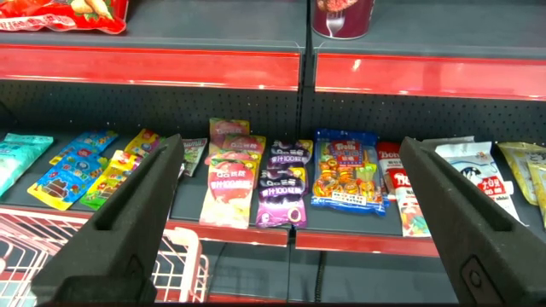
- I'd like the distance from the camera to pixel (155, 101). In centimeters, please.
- ~77.4 centimeters.
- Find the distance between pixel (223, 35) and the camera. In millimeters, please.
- ~354 millimeters.
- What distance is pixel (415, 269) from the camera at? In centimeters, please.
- ~97.9 centimeters.
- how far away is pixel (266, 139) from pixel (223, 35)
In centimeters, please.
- ~45.3 centimeters.
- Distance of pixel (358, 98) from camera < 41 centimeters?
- No.
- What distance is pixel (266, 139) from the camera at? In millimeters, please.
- ~793 millimeters.
